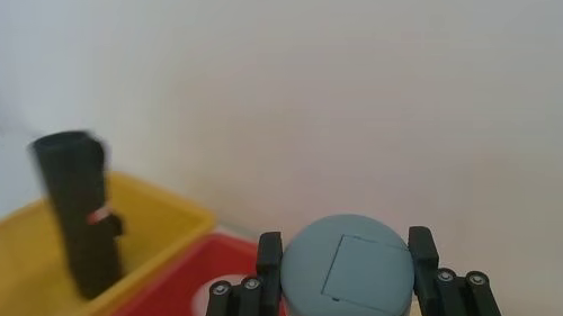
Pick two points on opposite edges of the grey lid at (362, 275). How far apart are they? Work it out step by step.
Physical size ≈ 4.7 cm
Edge pixels: (280, 280), (413, 272)
Apparent size = √((413 − 280)² + (280 − 272)²) = 133 px
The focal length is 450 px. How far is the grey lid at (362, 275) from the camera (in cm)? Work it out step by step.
Depth = focal length × physical size ÷ apparent size = 450 × 4.7 ÷ 133 = 15.9 cm
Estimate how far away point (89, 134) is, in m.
0.38
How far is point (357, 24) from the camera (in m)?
0.34
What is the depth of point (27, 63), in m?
0.65
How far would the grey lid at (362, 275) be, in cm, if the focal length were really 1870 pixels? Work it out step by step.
Depth = focal length × physical size ÷ apparent size = 1870 × 4.7 ÷ 133 = 66.1 cm
